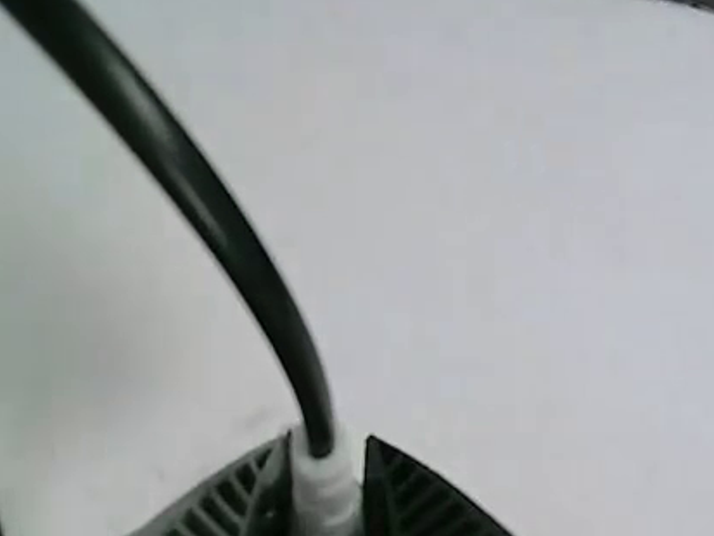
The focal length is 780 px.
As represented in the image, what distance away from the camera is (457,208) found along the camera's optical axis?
0.27 metres

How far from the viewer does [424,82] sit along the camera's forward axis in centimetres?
28.5

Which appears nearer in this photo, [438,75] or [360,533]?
[360,533]

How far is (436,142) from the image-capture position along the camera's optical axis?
0.915ft

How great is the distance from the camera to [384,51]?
287 mm

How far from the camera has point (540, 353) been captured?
0.26 metres

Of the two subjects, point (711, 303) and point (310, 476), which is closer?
point (310, 476)

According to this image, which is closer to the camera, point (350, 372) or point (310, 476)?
point (310, 476)

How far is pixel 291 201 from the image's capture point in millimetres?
268

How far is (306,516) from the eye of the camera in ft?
0.38

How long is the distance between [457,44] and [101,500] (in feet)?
0.65

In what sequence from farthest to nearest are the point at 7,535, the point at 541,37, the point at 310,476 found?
the point at 541,37 → the point at 7,535 → the point at 310,476

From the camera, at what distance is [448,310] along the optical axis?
0.859 feet

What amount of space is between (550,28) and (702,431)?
0.15 metres

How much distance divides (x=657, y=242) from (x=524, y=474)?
0.10 metres

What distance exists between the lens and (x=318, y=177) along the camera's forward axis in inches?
10.69

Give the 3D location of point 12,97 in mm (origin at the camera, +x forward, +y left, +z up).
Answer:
(271, 117, 58)

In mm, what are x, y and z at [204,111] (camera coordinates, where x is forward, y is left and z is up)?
(275, 53, 54)

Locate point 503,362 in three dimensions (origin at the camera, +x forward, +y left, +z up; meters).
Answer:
(0.258, -0.049, -0.031)

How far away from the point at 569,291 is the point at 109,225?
0.16 m

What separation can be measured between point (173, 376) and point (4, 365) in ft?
0.17

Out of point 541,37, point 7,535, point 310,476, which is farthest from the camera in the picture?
point 541,37

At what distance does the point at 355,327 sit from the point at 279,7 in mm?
120
